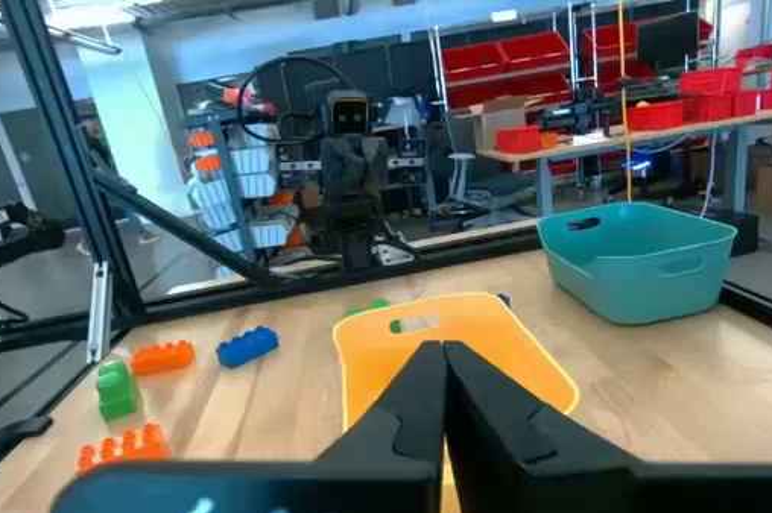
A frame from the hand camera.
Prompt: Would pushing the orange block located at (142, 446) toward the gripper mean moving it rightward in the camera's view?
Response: yes

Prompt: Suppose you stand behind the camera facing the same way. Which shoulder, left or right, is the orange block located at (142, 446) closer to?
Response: left

